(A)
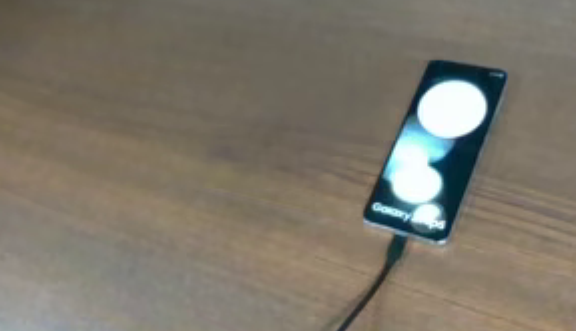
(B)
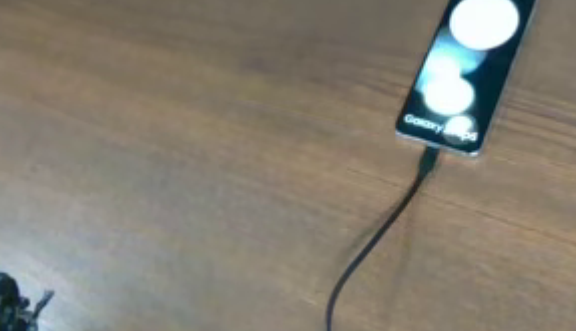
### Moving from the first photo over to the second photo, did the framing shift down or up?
down

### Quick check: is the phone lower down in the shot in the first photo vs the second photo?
yes

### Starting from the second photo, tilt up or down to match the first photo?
up

